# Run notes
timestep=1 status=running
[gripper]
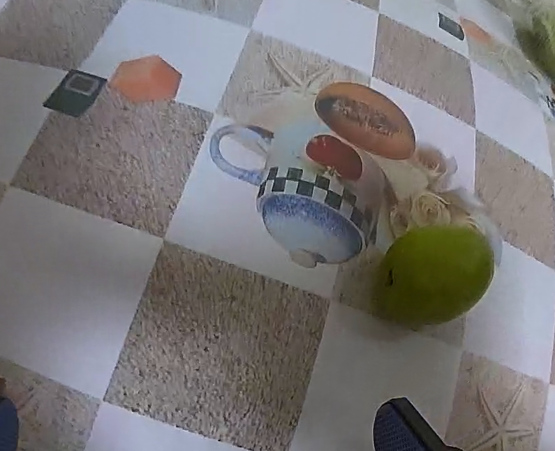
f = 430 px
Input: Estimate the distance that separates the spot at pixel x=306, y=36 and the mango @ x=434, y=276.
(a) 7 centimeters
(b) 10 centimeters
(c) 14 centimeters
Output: c
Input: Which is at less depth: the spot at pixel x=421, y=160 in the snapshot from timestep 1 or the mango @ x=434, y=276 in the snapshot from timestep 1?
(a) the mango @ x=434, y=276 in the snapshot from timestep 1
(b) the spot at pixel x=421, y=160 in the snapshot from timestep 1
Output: a
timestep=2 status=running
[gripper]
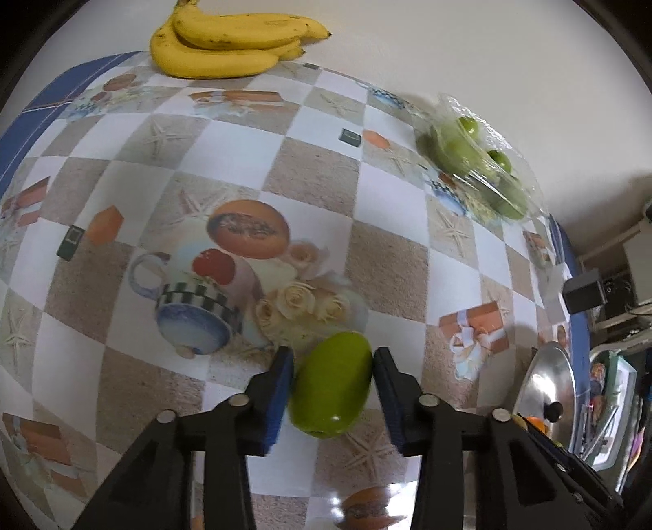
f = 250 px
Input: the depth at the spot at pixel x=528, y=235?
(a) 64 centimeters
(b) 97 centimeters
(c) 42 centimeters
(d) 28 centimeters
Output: d
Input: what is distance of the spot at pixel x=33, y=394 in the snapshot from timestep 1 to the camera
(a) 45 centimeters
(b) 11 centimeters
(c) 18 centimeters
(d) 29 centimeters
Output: b
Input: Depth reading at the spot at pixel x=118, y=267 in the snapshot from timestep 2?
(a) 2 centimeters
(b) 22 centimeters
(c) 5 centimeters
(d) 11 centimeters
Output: d
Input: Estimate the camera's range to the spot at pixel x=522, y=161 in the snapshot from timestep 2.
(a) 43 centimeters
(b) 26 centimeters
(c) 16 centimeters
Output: b
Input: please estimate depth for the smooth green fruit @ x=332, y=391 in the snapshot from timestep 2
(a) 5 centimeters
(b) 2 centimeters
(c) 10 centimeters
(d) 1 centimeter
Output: c
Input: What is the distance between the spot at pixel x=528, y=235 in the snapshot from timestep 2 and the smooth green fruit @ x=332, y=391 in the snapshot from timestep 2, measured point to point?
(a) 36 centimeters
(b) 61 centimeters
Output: a
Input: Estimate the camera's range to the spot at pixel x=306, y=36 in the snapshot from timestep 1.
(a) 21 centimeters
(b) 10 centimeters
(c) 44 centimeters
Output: a
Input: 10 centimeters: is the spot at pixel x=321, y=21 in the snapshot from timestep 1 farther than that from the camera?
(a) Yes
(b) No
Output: a
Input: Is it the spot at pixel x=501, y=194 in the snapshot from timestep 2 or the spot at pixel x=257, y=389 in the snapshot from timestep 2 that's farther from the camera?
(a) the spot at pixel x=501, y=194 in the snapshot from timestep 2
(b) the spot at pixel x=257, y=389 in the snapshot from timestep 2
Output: a
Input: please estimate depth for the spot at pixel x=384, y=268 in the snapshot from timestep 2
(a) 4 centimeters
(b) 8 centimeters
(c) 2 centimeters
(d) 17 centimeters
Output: d
